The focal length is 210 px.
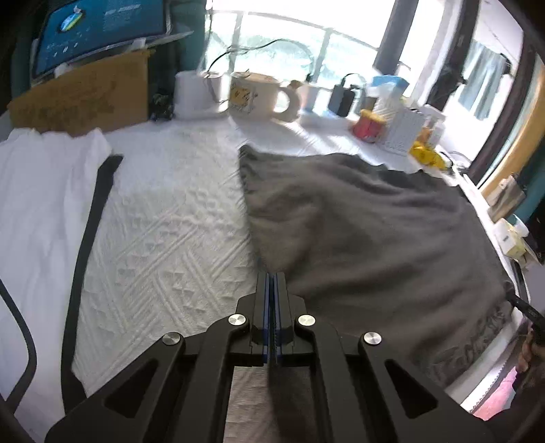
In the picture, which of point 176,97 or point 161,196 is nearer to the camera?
point 161,196

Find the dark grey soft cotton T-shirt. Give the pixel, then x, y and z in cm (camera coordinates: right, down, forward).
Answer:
[368, 238], at (9.7, 1.7, 19.7)

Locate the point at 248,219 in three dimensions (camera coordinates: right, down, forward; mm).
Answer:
(-23, -2, 200)

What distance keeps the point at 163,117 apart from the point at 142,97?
0.057 m

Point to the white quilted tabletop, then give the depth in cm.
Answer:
(170, 217), 18.4 cm

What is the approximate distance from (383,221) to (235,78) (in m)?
0.327

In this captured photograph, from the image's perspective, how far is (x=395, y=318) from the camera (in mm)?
150

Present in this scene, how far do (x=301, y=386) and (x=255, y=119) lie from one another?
389mm

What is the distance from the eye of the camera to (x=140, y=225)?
0.170m

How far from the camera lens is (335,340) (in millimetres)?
64

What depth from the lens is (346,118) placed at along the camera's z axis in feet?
1.331

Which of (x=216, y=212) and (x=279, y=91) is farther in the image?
(x=279, y=91)

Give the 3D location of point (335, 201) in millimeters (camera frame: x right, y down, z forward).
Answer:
(64, -20, 206)

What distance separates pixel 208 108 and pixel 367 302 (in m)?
0.379

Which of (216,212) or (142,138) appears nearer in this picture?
(216,212)

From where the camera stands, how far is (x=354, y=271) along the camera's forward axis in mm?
172

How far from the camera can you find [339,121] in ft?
1.322

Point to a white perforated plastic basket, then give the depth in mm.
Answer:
(407, 132), 366 mm

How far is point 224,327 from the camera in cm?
7.1

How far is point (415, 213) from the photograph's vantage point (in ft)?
0.872
